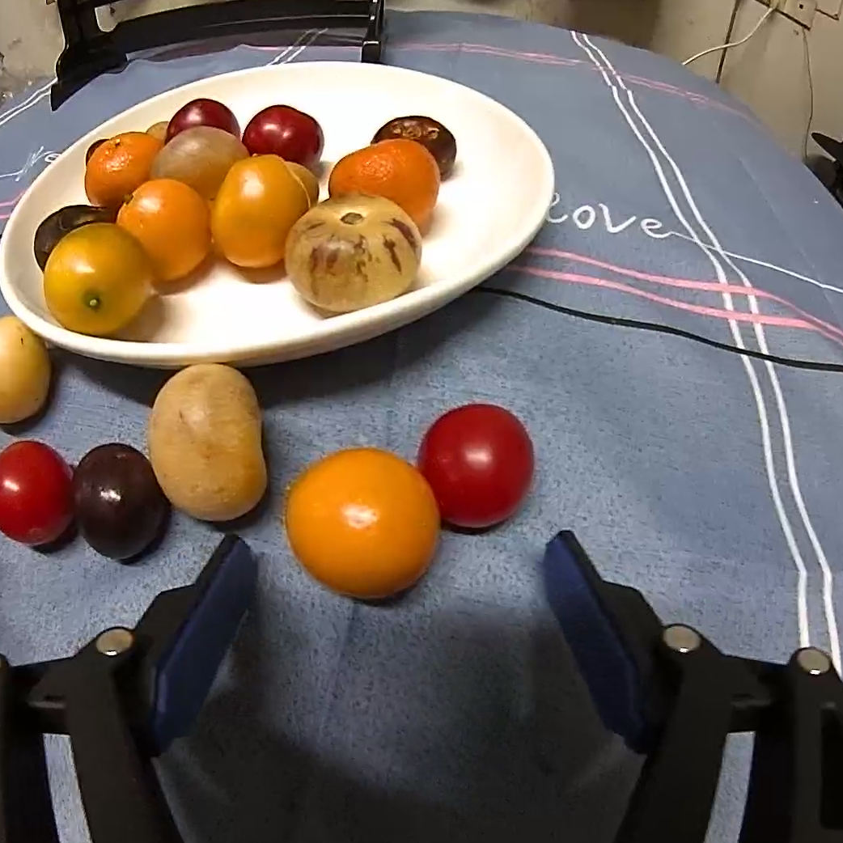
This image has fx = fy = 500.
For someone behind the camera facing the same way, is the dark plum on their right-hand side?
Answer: no
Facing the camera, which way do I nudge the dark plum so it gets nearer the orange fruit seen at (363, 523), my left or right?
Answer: left
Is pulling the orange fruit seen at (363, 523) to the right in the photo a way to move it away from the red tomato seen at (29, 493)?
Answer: yes
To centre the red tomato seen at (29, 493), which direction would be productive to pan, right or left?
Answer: left
